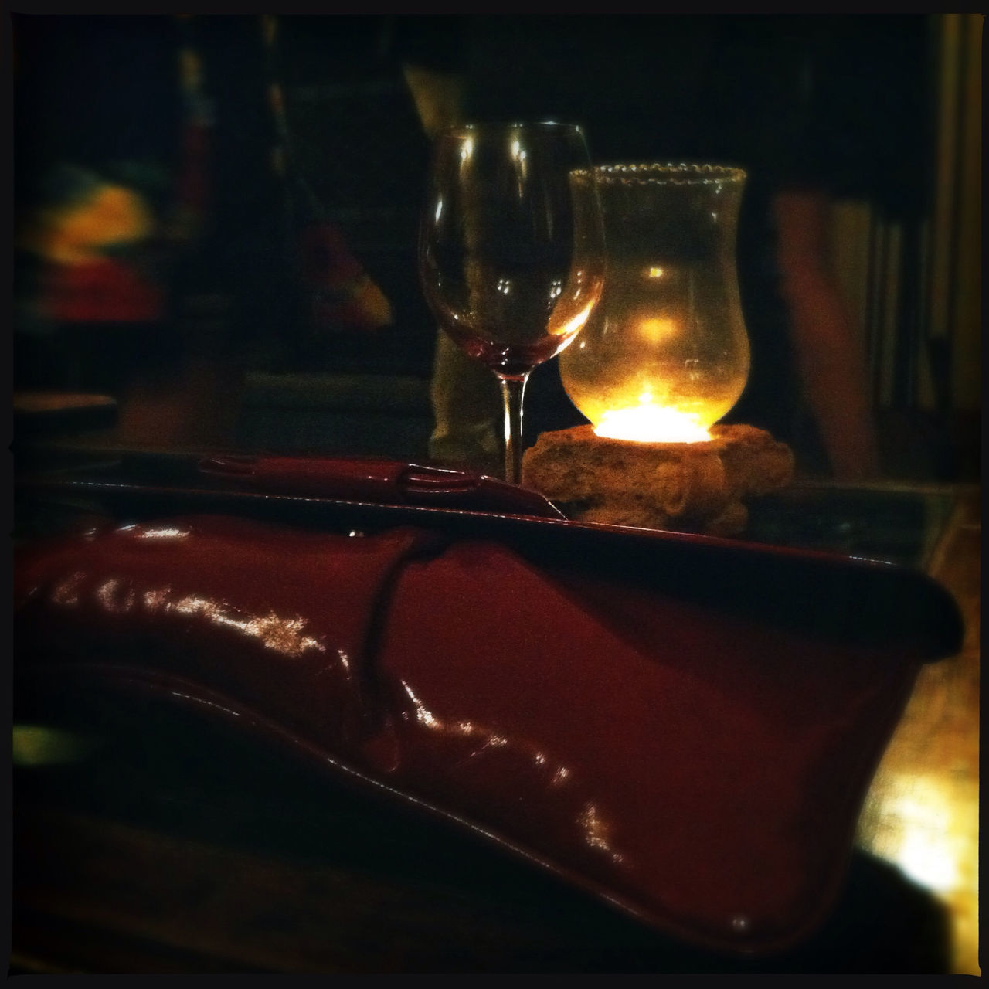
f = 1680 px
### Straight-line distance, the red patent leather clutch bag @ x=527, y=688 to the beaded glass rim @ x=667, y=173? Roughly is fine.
approximately 381 mm

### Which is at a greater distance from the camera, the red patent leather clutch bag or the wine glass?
the wine glass

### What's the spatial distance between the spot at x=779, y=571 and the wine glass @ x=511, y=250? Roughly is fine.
approximately 217 mm

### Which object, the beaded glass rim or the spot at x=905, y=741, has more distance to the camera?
the beaded glass rim

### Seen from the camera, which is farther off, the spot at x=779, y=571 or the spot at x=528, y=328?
the spot at x=528, y=328

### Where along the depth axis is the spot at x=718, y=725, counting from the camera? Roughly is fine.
approximately 535 mm

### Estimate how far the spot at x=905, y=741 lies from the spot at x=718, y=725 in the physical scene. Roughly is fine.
approximately 87 mm

